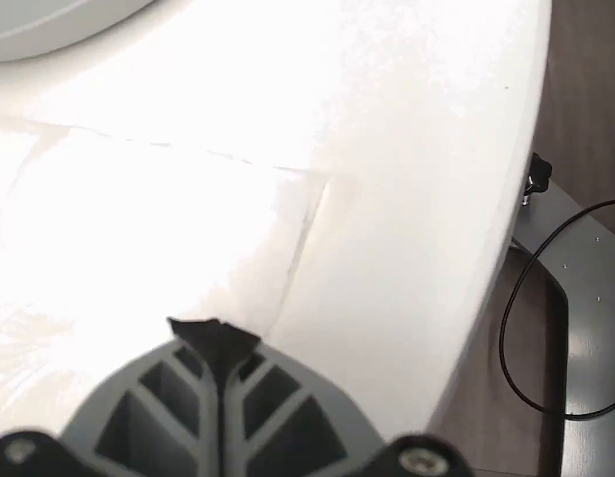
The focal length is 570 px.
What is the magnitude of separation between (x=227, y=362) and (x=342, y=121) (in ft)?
0.22

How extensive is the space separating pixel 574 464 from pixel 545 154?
472 millimetres

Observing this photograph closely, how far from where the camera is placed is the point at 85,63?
0.591ft

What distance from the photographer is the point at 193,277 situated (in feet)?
0.44

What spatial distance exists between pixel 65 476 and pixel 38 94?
149 millimetres

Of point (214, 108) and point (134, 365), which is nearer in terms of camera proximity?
point (134, 365)

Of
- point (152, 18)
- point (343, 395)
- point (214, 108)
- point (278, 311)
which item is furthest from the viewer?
point (152, 18)

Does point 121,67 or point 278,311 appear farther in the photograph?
point 121,67

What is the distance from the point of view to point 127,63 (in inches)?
6.87

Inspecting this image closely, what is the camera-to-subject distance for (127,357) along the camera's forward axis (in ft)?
0.43

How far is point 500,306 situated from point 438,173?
0.75m

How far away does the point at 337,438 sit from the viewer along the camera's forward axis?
8.6cm

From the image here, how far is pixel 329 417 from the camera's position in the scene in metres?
0.09

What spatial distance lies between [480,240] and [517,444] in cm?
74.2

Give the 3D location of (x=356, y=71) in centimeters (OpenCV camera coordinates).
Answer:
(1.4, -4.4, 15.0)

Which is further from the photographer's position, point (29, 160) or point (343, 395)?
point (29, 160)

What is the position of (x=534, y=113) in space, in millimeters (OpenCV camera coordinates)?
(54, -29, 134)

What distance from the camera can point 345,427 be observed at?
88 millimetres

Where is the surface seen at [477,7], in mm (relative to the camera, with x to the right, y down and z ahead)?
(47, -61, 150)

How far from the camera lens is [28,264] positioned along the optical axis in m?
0.15

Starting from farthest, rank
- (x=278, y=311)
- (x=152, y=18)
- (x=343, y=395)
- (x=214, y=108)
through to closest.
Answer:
(x=152, y=18), (x=214, y=108), (x=278, y=311), (x=343, y=395)

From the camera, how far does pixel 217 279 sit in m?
0.13
